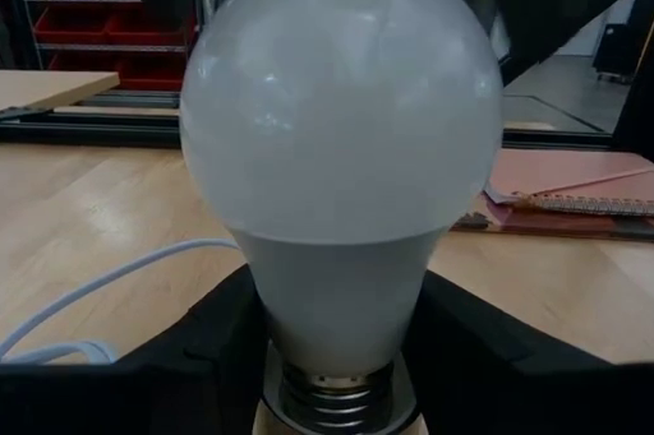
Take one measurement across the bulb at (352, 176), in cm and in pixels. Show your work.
Actual size: about 4.9 cm
Edges: (193, 176), (487, 176)
Size in the image = 487 - 193 = 294 px
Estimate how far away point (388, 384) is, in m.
0.092
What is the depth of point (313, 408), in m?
0.088
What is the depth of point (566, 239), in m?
0.292
